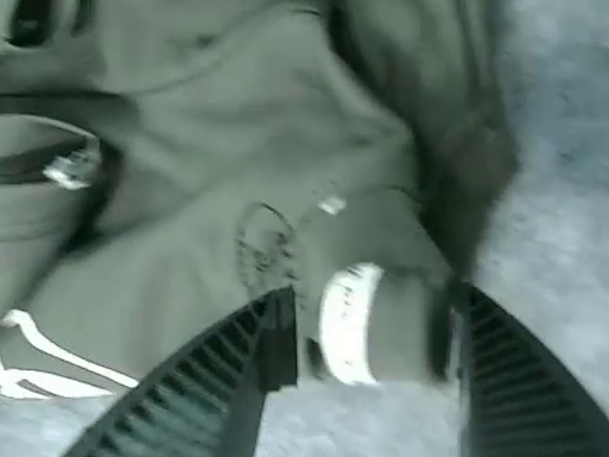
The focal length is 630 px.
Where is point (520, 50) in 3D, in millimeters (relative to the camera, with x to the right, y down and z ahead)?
(52, -43, 149)

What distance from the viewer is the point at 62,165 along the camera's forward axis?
0.19 m

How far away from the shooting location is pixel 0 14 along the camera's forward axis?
7.11 inches

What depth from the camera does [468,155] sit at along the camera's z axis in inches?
6.09

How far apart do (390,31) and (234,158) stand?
0.05 meters

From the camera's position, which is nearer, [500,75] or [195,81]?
[500,75]

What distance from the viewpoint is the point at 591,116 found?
146 millimetres

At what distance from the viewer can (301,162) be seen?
0.16 metres

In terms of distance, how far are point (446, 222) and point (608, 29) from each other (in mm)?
59

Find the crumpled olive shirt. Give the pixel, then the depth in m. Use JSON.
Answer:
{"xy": [239, 73], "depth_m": 0.173}

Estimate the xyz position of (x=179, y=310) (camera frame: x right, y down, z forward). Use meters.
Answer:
(-0.037, 0.024, 0.191)

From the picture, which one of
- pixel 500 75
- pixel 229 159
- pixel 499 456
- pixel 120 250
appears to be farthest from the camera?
pixel 120 250

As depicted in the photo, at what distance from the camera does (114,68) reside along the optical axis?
19.3 cm

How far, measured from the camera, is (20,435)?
258 millimetres

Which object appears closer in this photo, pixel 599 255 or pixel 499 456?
pixel 499 456

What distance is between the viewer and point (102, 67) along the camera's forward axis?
0.634 ft

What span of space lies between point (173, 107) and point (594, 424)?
5.78 inches

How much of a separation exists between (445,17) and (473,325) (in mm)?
77
